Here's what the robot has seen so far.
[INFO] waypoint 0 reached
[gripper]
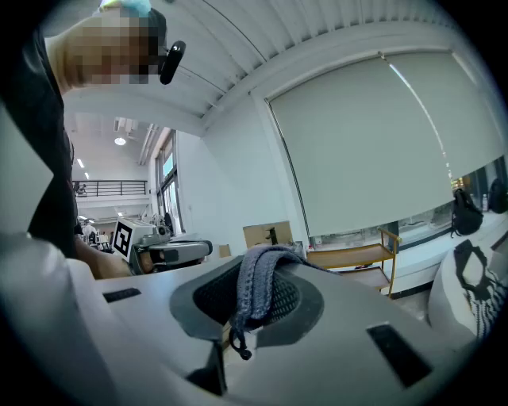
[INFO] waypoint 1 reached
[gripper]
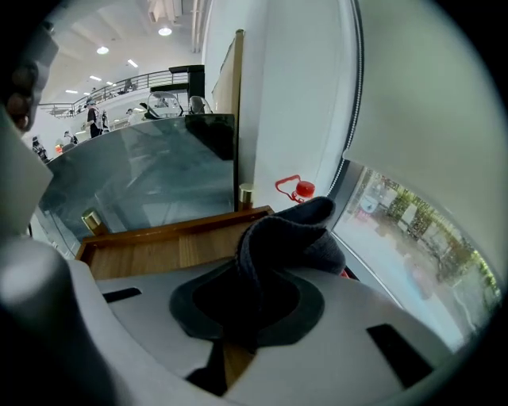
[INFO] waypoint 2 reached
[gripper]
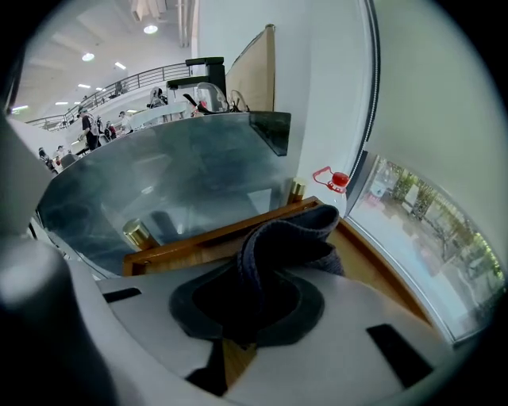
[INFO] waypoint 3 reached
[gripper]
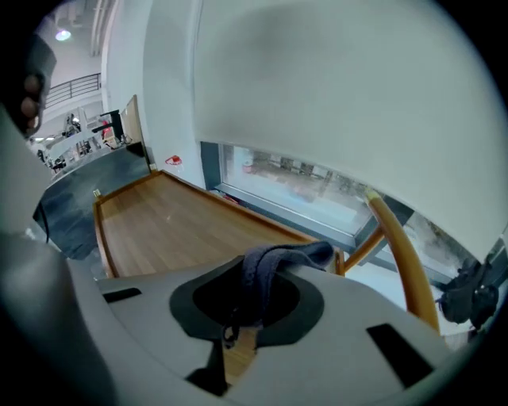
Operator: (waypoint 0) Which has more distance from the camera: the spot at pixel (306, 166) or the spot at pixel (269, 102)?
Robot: spot at pixel (269, 102)
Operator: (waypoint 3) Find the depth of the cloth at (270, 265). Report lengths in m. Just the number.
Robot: 0.08
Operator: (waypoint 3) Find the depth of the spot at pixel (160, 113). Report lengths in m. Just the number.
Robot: 0.35
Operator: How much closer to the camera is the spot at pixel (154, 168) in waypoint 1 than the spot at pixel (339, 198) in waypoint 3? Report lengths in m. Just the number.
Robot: 0.47
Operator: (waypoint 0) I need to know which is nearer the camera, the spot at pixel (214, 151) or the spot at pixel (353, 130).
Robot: spot at pixel (353, 130)
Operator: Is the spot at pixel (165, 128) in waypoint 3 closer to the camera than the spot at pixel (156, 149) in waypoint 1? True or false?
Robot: False.
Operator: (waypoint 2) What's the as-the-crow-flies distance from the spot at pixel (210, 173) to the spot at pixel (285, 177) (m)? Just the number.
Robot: 0.13
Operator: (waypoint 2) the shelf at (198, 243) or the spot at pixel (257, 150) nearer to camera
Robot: shelf at (198, 243)
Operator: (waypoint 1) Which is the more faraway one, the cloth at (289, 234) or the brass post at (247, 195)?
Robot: brass post
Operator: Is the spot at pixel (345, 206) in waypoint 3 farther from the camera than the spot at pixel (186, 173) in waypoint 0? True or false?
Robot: False.
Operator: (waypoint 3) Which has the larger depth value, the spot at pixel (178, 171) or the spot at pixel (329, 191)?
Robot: spot at pixel (329, 191)
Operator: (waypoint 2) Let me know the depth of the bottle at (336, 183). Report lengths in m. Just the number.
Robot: 0.21
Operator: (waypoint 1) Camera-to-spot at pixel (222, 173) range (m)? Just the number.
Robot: 0.17
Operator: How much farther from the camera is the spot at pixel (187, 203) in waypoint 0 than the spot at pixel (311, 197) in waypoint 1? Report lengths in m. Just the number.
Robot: 2.29
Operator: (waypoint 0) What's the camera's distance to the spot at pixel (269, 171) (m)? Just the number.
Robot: 1.29
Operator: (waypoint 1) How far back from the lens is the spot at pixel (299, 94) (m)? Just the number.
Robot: 0.15
